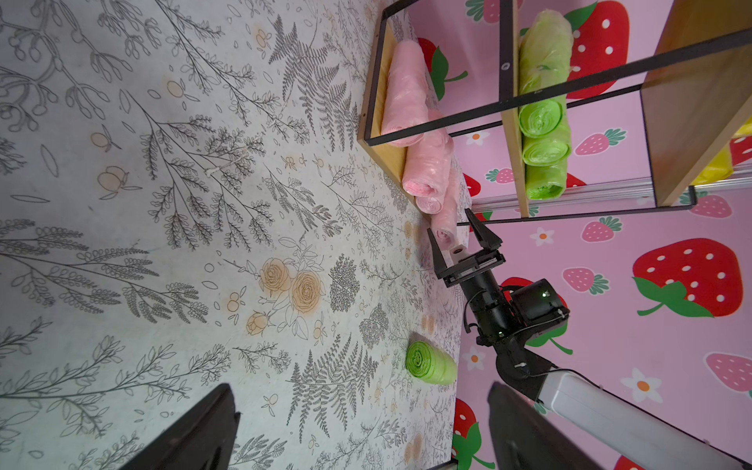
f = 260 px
Query: If the photo were cut vertically halfway between the light green roll seen at 546,40 and the outermost pink roll seen at 405,110, would the outermost pink roll seen at 405,110 be on the right or left piece?
Result: left
Query: If the wrist camera were rolled a half turn about its viewing axis before the shot, which side of the outermost pink roll seen at 405,110 would the light green roll seen at 546,40 appear on, left or right?
Result: left
